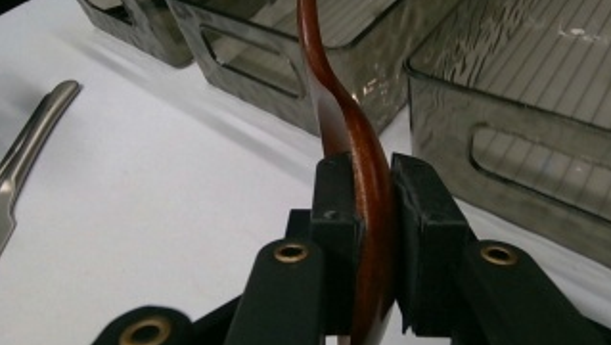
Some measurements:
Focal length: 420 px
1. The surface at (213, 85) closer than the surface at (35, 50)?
yep
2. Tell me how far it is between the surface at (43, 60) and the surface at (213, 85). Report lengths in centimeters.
19.8cm
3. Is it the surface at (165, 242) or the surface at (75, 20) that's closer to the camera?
the surface at (165, 242)
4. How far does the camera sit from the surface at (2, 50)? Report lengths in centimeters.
42.9cm
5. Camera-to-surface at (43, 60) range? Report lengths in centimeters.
40.0cm
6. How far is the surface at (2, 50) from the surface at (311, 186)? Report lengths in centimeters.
38.3cm
